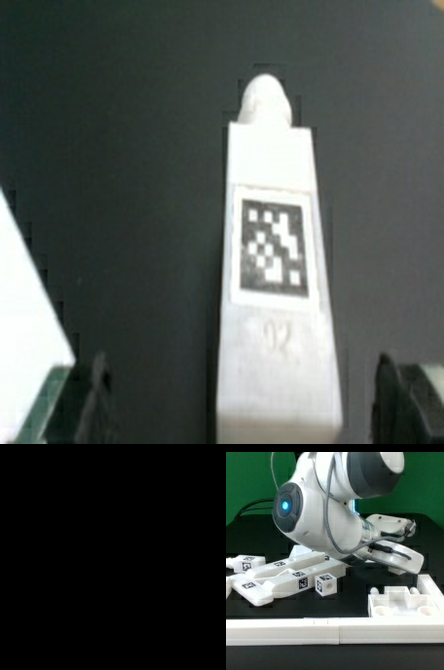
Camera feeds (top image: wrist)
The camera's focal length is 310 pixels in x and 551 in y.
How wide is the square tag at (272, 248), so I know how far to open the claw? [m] I'd put it at 0.025 meters.
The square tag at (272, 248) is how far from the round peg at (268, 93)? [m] It's about 0.048 meters.
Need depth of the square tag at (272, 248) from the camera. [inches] Approximately 3.8 inches.
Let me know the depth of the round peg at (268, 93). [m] The round peg at (268, 93) sits about 0.129 meters away.
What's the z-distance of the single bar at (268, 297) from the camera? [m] Roughly 0.089 meters.
